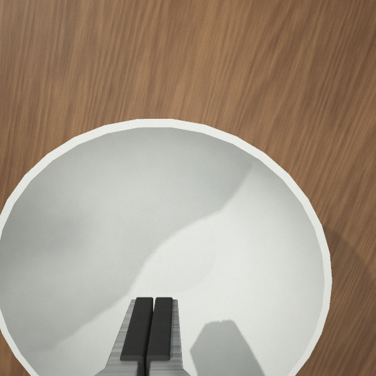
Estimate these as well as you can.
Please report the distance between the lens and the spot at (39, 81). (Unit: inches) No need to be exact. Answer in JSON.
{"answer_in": 5}
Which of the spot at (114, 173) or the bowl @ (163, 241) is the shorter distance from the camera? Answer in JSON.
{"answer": "spot at (114, 173)"}
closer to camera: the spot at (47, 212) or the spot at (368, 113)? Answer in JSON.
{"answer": "spot at (47, 212)"}
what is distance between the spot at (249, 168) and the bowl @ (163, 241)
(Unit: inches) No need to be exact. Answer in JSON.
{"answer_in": 3}
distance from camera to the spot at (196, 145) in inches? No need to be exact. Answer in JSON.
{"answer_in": 4}
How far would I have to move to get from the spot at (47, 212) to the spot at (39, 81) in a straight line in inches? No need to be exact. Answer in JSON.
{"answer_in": 3}
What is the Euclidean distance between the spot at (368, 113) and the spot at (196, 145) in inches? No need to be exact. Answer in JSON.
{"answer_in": 4}
